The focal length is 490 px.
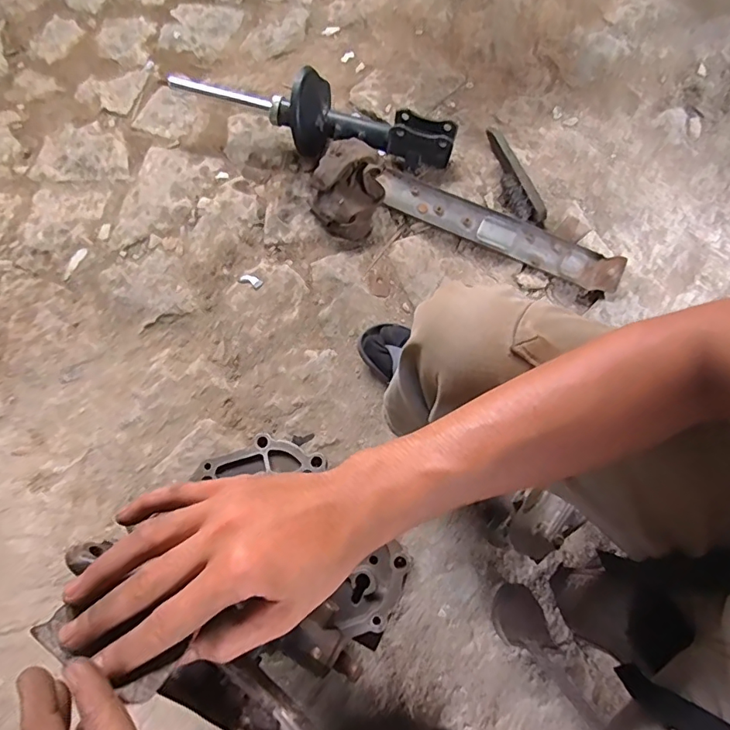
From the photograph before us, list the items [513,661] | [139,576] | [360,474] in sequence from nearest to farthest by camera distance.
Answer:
[139,576], [360,474], [513,661]

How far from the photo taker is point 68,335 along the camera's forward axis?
0.932 metres

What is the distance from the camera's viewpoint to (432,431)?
0.974 feet

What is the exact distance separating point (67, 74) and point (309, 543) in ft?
4.540

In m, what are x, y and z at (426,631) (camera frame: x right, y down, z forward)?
(0.094, 0.405, 0.738)

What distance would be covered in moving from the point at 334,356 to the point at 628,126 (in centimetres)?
81.3

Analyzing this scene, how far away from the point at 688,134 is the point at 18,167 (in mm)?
1457

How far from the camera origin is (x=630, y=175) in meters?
0.994

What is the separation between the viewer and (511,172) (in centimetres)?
97.3

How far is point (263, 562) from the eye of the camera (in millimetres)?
234

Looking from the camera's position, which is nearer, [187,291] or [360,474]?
[360,474]

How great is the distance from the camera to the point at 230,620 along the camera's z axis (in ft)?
0.798

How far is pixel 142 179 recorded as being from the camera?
1032 millimetres

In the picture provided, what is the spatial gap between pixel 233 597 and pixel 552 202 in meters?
0.975

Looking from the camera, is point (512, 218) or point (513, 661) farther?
point (512, 218)

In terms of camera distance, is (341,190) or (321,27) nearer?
(341,190)

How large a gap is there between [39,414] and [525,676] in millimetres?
917

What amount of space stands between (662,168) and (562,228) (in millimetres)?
287

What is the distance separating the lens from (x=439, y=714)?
0.688m

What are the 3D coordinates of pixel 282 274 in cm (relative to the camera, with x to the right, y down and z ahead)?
(-15.8, -17.3, 93.2)

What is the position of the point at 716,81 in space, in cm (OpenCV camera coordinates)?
(78.5, -63.3, 108.6)

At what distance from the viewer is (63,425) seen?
87.7 cm

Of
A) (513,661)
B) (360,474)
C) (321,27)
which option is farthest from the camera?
(321,27)
